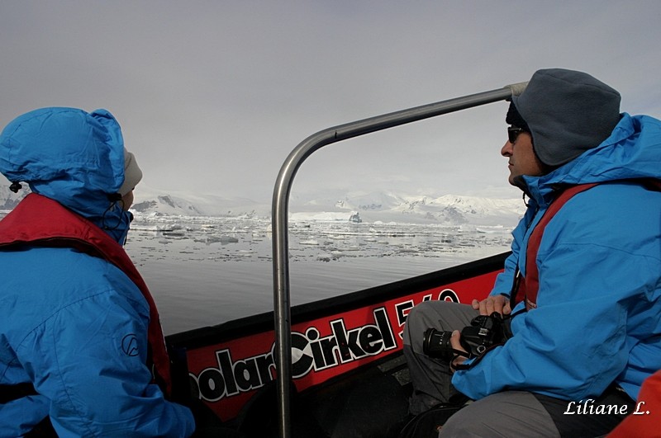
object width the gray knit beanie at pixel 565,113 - 0.22 m
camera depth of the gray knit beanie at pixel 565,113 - 1.20 m
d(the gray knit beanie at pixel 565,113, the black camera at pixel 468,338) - 0.50 m
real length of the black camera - 0.19 m
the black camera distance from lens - 1.28 m
